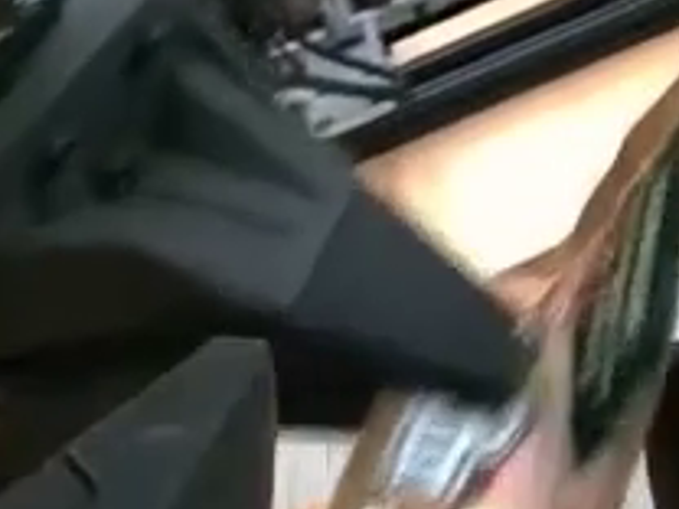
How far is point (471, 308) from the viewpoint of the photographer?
5.85 inches

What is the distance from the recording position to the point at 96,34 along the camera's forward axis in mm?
146

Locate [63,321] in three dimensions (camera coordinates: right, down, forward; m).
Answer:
(-0.037, 0.009, 0.143)

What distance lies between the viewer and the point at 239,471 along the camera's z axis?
0.086 metres

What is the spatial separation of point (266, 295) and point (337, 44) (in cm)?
49.3

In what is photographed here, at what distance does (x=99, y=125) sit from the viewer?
0.146 metres

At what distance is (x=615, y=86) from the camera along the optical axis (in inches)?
20.74

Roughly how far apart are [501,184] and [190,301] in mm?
361

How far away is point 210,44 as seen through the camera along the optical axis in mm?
162

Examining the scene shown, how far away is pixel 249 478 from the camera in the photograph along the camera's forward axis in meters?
0.090

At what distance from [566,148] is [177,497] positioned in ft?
1.443

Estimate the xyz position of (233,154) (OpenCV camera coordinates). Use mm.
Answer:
(-16, -15, 156)

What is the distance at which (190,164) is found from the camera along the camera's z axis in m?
0.157

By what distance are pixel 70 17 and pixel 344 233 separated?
0.162 ft

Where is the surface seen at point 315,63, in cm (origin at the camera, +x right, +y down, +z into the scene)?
(-1.4, -10.9, 59.7)

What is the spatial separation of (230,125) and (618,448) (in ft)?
0.235

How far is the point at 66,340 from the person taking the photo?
0.476 feet
